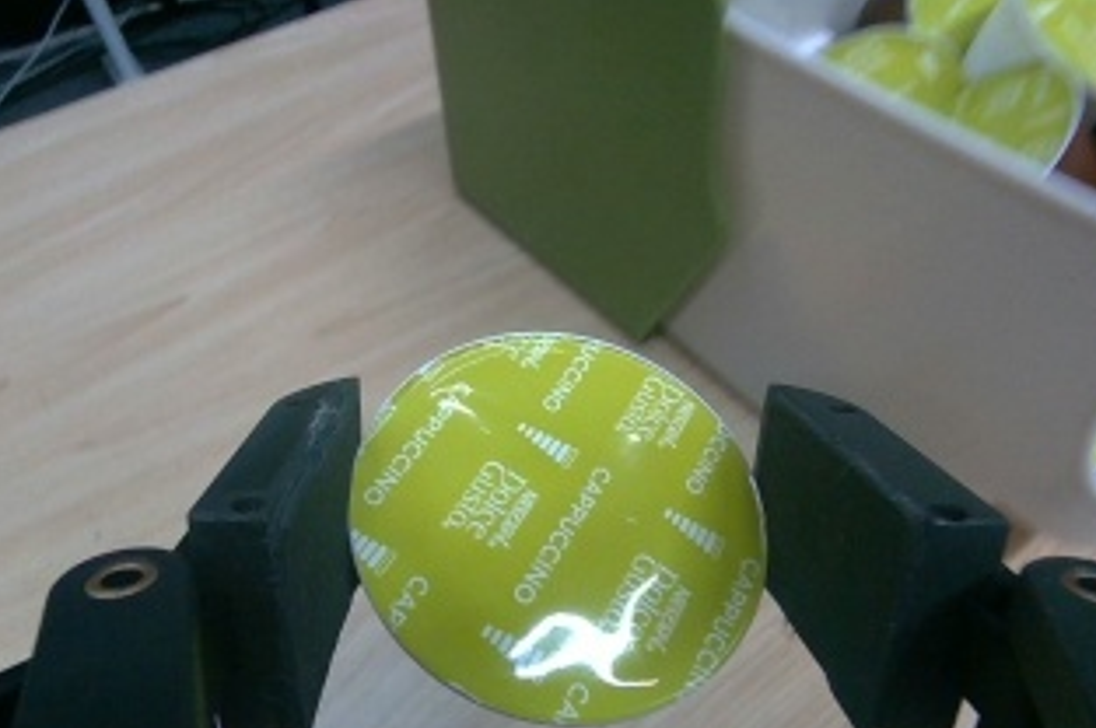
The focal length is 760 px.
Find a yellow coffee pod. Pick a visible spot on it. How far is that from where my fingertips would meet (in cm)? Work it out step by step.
Where the fingertips would meet: at (555, 467), depth ≈ 11.4 cm
Yellow coffee pod: at (558, 519), depth ≈ 8.3 cm
Forward = object depth - fingertip depth = 8.3 - 11.4 = -3.1 cm
Right of the fingertips ≈ -0.2 cm
Down from the fingertips ≈ 0.4 cm
Distance = √(forward² + right² + down²) = √((-3.1)² + (-0.2)² + 0.4²) = 3.1 cm
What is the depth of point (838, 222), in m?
0.175
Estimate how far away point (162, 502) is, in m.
0.244
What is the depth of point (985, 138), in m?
0.190
